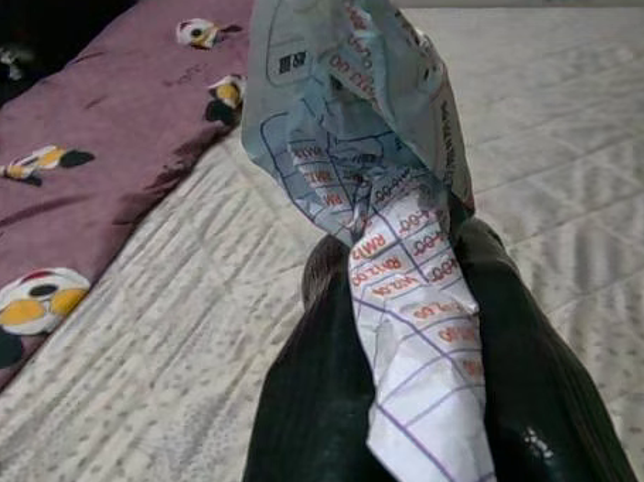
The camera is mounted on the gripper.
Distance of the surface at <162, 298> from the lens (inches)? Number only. 24.2
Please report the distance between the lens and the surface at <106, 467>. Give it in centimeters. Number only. 47.0
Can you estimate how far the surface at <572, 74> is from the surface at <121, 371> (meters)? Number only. 0.777
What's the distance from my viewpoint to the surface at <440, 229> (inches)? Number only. 2.8
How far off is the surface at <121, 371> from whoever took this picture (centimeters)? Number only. 54.6
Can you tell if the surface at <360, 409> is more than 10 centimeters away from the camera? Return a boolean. False
